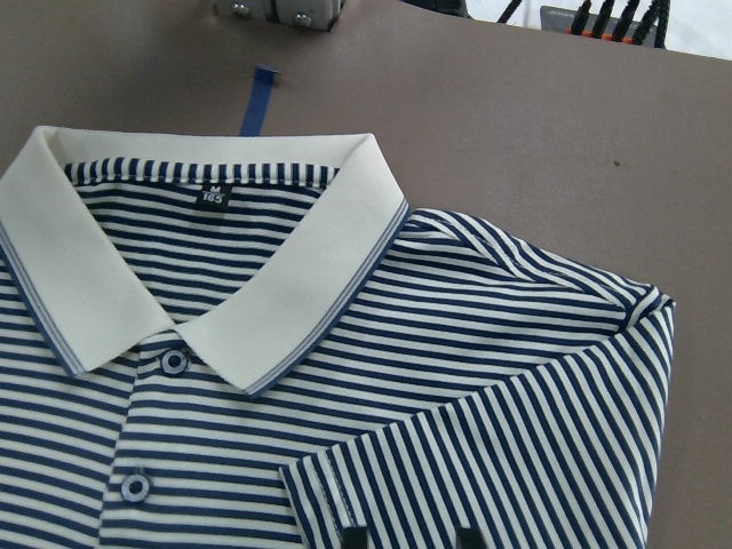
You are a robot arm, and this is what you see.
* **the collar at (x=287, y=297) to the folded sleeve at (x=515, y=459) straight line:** 117 millimeters
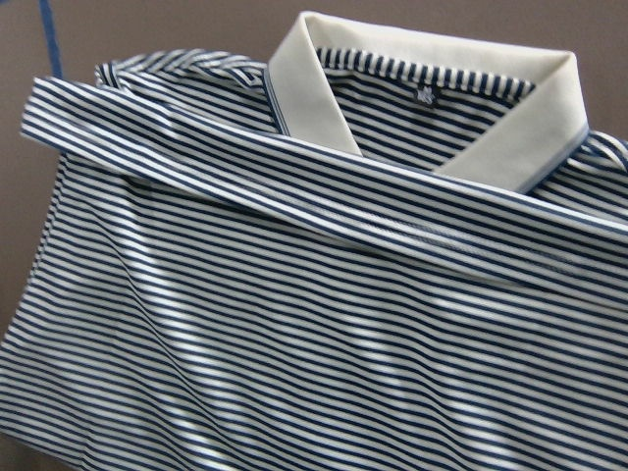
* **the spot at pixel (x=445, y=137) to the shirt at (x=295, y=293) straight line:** 133 millimeters
